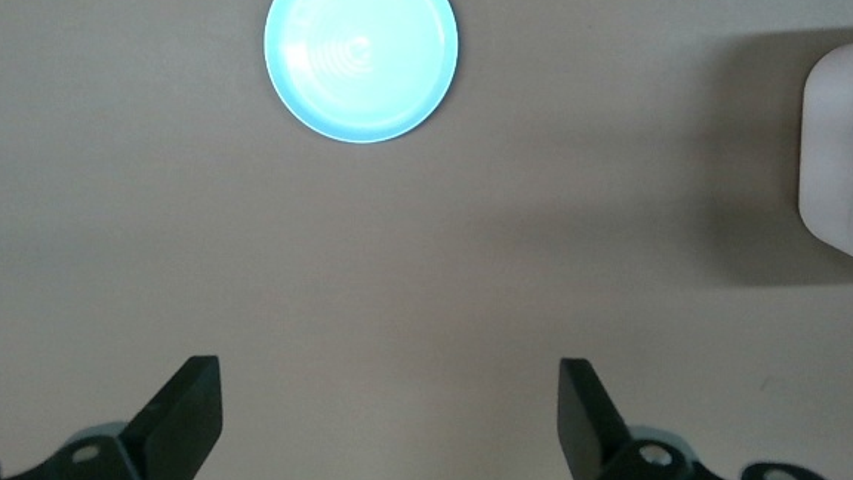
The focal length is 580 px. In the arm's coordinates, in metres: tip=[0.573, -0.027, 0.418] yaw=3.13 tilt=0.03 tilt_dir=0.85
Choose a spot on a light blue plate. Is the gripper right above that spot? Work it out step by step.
Light blue plate: at (359, 42)
Where the gripper would land: (423, 189)
Gap right in the picture ≈ -0.060 m
Gap up in the picture ≈ 0.146 m
Picture right, in the arm's axes = (cos(yaw), sin(yaw)) = (cos(3.13), sin(3.13)) = (-1.000, 0.012)
Picture up, in the arm's axes = (-sin(yaw), cos(yaw)) = (-0.012, -1.000)
Move = gap right * picture right + gap up * picture up = -0.060 * (-1.000, 0.012) + 0.146 * (-0.012, -1.000) = (0.058, -0.147) m
Goal = tip + move = (0.573, -0.027) + (0.058, -0.147) = (0.631, -0.174) m
Length of the move = sqrt(0.058^2 + (-0.147)^2) = 0.158 m
Lined up (within 0.02 m)? 0.158 >= 0.02, so no
